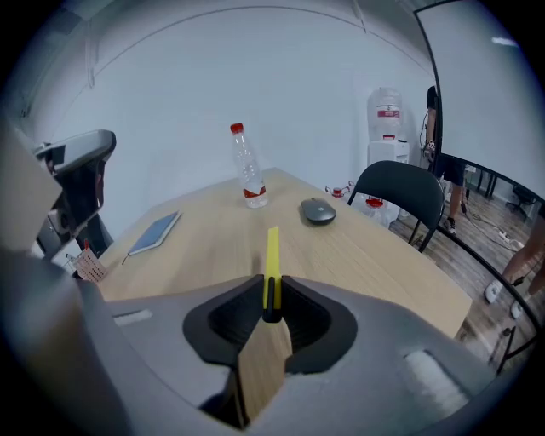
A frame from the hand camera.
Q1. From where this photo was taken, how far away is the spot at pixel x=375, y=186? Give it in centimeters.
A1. Approximately 50.9 cm.

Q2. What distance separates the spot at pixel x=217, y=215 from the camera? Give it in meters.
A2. Approximately 0.385 m.

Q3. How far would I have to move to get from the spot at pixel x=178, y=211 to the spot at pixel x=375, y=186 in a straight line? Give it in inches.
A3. Approximately 34.7 in.

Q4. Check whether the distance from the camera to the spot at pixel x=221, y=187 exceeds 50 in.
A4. No.

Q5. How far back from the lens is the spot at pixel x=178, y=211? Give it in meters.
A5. Approximately 0.463 m.

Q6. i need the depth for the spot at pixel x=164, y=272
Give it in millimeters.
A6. Approximately 204 mm.

